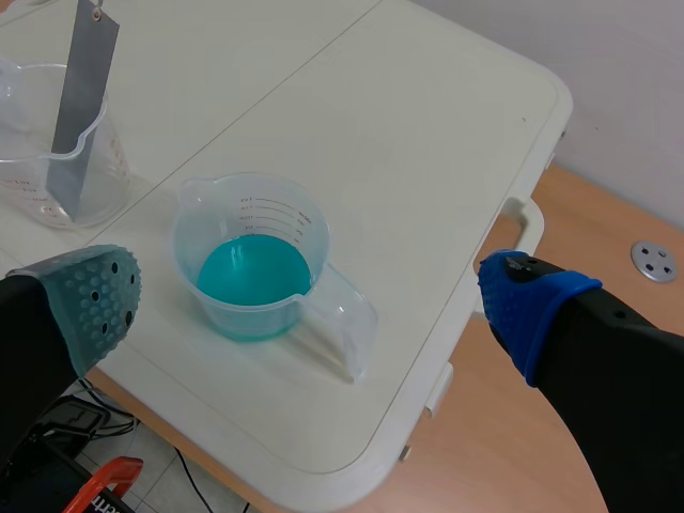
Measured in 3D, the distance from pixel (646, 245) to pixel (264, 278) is 57.2 centimeters.
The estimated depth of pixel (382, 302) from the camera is 33.4 centimeters.
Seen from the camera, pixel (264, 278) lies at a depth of 30.4 centimeters.
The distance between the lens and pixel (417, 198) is 39.0 centimeters.
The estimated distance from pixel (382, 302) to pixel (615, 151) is 47.9 centimeters.
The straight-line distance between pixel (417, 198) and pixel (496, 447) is 26.6 centimeters.
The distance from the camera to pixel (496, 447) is 42.4 centimeters.
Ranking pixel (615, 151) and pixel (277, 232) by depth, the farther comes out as pixel (615, 151).
